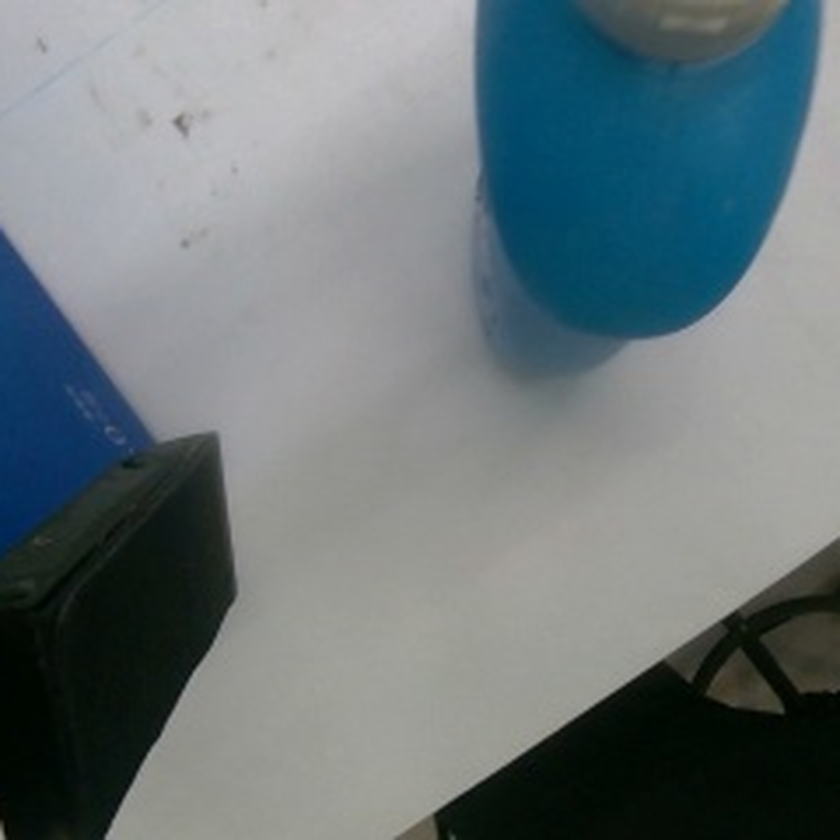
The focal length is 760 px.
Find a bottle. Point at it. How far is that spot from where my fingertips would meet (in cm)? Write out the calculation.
Where the fingertips would meet: pixel (534, 471), depth: about 11.4 cm
Bottle: pixel (645, 180), depth: about 10.6 cm
Ahead = object depth - fingertip depth = 10.6 - 11.4 = -0.8 cm
Right of the fingertips: about 1.5 cm
Down from the fingertips: about -4.1 cm
Distance = sqrt(ahead^2 + right^2 + down^2) = sqrt((-0.8)^2 + 1.5^2 + (-4.1)^2) = 4.4 cm
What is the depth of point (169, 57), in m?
0.270
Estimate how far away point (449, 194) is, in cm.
27.1
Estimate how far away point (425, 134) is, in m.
0.271
